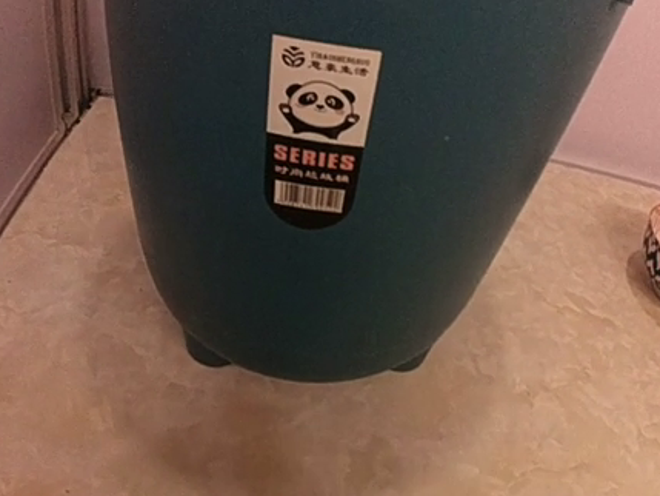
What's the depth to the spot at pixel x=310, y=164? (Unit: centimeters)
It's about 17.0 centimeters away.
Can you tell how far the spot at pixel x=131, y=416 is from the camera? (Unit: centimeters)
I'd estimate 27.6 centimeters.
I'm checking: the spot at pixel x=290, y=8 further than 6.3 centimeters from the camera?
Yes.
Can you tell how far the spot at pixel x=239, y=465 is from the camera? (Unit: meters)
The depth is 0.266 meters.
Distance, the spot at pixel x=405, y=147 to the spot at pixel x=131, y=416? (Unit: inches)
8.3 inches
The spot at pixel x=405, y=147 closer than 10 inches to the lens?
Yes.
